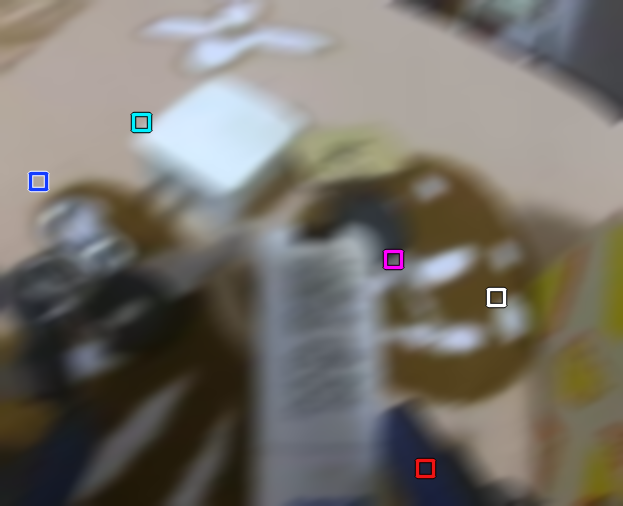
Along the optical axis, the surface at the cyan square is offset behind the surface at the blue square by 2.5 centimetres.
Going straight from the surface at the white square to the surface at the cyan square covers 18.0 centimetres.
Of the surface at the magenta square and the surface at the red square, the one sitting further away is the surface at the magenta square.
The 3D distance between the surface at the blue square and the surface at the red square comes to 18.3 centimetres.
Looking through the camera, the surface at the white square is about 16.7 centimetres away.
